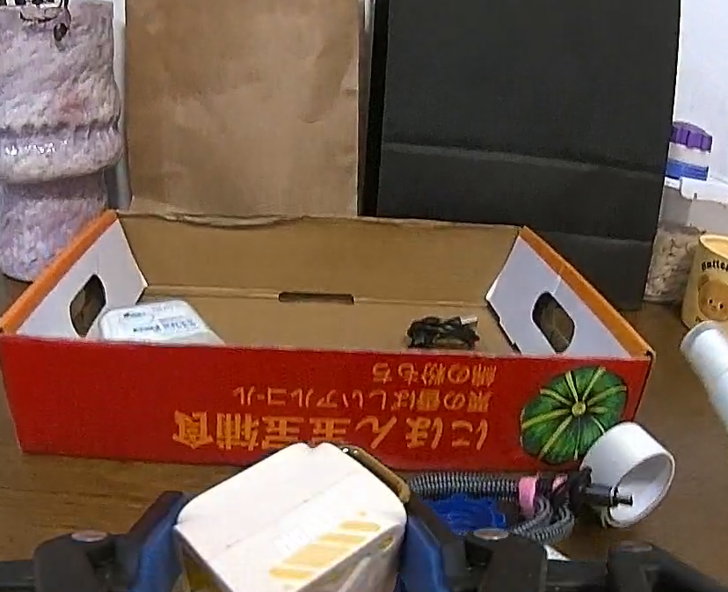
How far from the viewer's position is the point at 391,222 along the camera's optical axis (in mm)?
505

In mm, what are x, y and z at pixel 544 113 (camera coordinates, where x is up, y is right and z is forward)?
(149, 148, 507)

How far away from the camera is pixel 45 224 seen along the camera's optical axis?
1.647 ft

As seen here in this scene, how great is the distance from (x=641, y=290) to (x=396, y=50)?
30.1 cm

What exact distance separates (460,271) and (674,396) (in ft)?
0.640

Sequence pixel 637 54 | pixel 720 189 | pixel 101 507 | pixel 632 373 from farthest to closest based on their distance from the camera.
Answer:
pixel 720 189 > pixel 637 54 > pixel 632 373 > pixel 101 507

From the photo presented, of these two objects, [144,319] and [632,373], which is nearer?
[632,373]

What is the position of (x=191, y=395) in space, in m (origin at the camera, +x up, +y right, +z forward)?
(-0.046, -0.079, 0.293)

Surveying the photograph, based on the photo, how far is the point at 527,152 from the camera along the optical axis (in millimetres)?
518

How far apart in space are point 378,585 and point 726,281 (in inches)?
19.21

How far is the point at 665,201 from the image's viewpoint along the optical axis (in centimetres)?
55.2

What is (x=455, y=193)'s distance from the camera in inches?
20.64

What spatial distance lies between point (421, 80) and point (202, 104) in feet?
0.604

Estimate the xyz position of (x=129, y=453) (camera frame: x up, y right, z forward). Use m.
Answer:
(-0.078, -0.116, 0.305)

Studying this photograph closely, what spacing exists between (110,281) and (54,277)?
0.084 metres

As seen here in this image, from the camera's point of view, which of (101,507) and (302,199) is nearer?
(101,507)

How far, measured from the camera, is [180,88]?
52.8 centimetres

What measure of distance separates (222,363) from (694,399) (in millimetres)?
332

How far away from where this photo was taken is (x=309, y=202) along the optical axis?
0.551 metres

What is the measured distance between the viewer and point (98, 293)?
0.412 m

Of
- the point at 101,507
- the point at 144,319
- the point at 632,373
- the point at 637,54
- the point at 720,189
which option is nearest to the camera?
the point at 101,507

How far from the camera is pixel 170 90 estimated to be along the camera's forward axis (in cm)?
52.9

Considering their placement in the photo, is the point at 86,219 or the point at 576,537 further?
the point at 86,219
